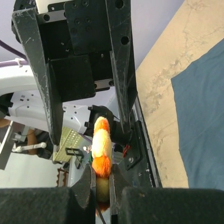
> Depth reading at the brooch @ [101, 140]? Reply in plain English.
Looks like 5.1 inches.
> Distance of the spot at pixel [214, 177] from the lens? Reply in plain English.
Looks like 12.8 inches.
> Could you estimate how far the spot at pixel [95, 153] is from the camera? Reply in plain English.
4.8 inches or so.
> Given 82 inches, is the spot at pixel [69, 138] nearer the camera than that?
Yes
